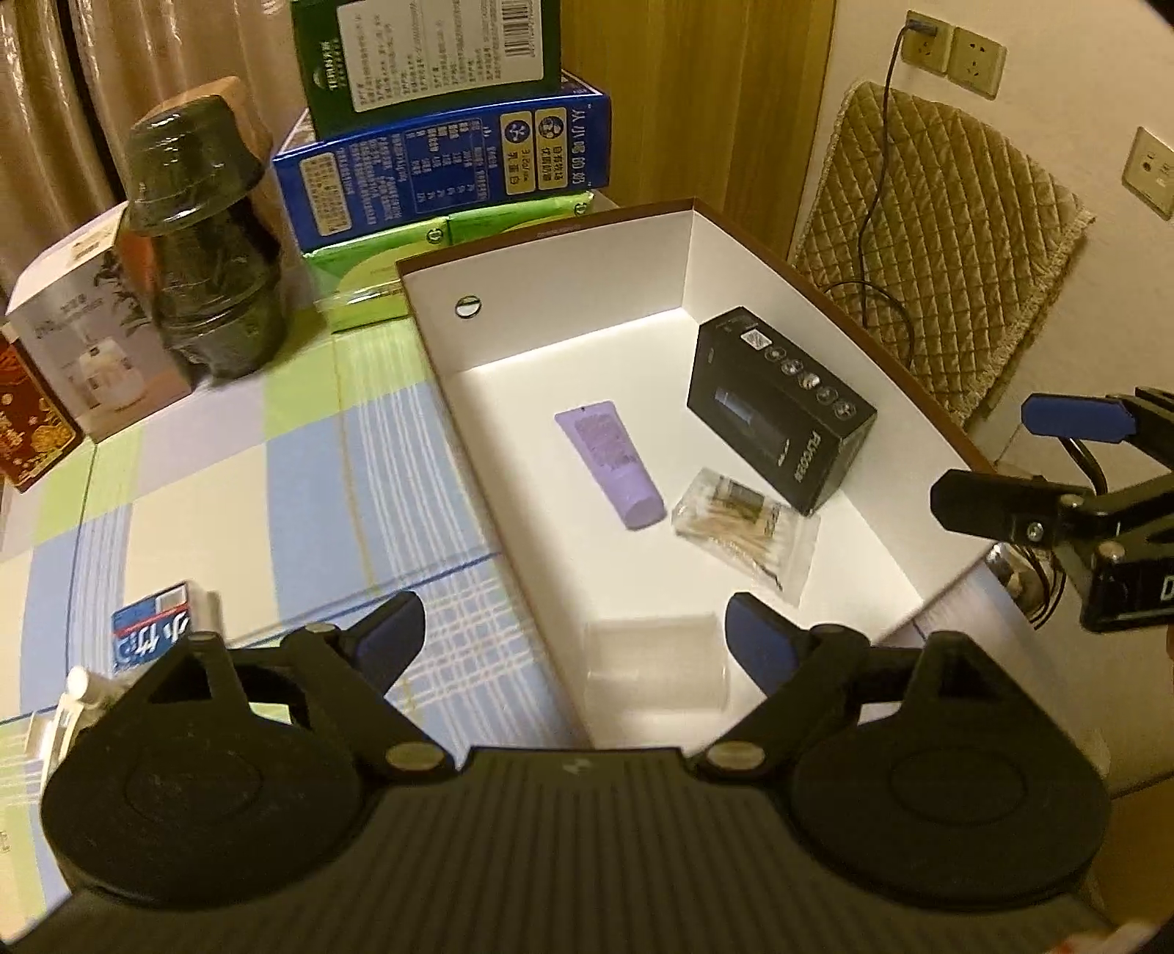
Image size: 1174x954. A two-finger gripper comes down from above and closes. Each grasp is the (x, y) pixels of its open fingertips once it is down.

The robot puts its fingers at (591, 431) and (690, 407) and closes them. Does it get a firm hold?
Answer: No

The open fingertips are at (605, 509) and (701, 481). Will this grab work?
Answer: No

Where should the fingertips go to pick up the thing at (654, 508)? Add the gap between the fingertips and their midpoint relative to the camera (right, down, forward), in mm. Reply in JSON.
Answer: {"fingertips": [[575, 476], [646, 456]], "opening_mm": 52, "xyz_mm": [24, -1, 373]}

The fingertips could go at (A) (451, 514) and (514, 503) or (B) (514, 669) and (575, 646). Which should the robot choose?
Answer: A

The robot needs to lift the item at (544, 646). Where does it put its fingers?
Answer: [[448, 498], [498, 480]]

